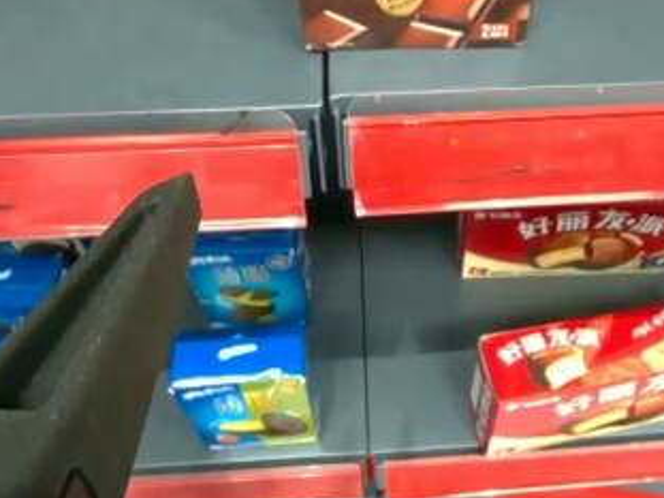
<question>Check which of the spot at pixel (227, 396) and the spot at pixel (541, 176) is farther from the camera. Use a full sentence.</question>
<answer>Of the spot at pixel (227, 396) and the spot at pixel (541, 176), the one with the larger depth is the spot at pixel (227, 396).</answer>
<question>Is the spot at pixel (349, 144) less than 50 centimetres out from the lens?</question>
<answer>Yes.</answer>
<question>From where the camera sits, does the spot at pixel (470, 144) lie nearer than the spot at pixel (556, 287)?</question>
<answer>Yes.</answer>
